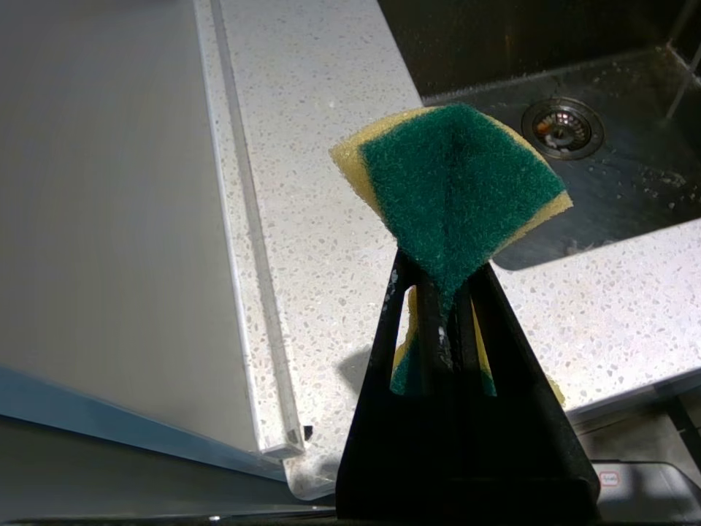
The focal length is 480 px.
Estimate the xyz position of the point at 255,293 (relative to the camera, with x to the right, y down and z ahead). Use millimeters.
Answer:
(-54, 18, 279)

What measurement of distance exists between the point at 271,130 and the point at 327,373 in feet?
0.681

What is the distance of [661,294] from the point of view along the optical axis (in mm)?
286

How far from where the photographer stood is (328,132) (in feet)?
1.261

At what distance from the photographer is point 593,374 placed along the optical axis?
10.59 inches

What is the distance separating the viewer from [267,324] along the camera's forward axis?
0.278 metres

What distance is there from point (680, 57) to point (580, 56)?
5.93 inches

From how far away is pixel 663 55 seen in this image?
66.0 cm

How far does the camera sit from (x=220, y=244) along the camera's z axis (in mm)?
280

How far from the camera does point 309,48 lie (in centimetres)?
43.8

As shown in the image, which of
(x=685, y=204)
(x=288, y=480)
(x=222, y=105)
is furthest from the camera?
(x=685, y=204)

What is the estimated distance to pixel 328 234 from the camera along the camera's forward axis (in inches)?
13.31

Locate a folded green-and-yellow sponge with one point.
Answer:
[451,182]

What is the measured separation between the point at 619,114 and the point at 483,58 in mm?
212

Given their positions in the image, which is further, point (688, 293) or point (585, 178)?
point (585, 178)

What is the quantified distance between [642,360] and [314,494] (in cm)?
21.0

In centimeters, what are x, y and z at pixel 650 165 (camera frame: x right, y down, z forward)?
(40.5, -13.2, 59.7)

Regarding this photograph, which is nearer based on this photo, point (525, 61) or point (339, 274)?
point (339, 274)
